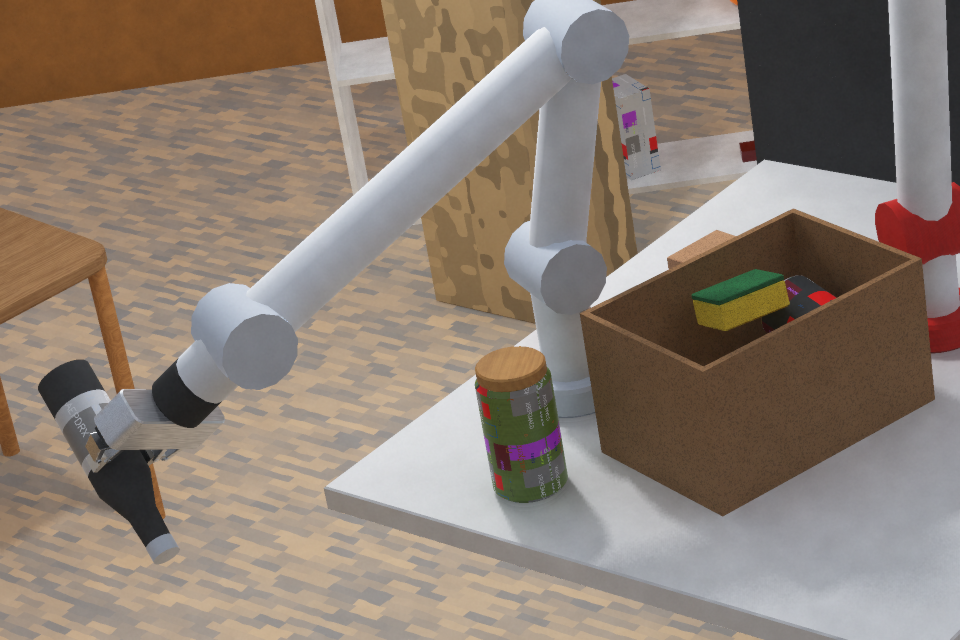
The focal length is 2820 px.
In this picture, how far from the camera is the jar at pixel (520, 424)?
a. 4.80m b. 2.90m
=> b
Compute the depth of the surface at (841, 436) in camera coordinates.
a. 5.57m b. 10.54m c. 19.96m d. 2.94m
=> d
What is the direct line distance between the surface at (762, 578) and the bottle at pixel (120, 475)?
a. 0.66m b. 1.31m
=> a
